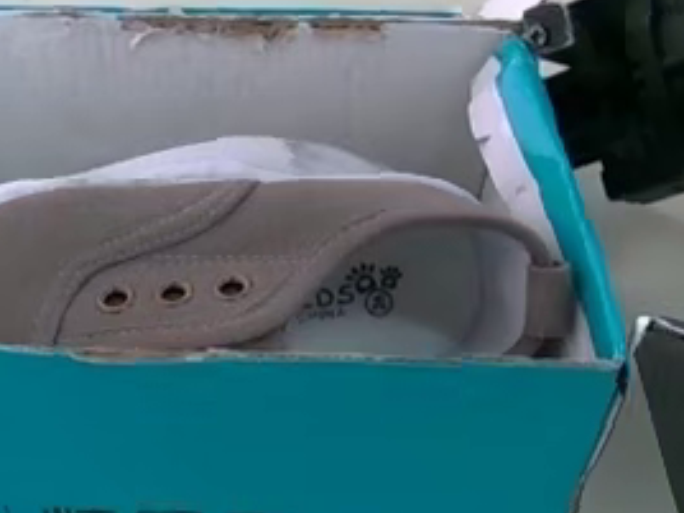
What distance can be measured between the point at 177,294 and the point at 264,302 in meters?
0.021

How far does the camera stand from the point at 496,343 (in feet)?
0.756

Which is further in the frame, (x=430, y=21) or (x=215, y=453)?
(x=430, y=21)

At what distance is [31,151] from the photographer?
29.8 cm

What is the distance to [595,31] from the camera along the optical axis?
307 millimetres

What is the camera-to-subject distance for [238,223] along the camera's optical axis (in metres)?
0.229

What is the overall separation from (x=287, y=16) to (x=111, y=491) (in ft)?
0.467

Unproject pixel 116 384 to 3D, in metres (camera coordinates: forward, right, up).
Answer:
(0.195, -0.045, -0.025)

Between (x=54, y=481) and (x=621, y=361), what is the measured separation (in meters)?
0.121

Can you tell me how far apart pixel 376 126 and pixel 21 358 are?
14.5cm

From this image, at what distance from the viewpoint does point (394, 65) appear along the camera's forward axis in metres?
0.293

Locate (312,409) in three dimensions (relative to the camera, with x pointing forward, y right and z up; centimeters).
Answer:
(19.7, -0.6, -3.0)

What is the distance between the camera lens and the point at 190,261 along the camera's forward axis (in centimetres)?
22.5

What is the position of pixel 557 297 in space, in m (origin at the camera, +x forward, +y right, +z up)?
(0.224, 0.046, -0.009)

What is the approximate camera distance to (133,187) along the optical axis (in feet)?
0.763

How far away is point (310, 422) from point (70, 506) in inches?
2.50

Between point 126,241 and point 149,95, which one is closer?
point 126,241

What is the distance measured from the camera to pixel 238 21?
0.933 ft

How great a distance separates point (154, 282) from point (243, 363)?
0.141 feet

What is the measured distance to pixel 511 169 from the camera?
0.850ft
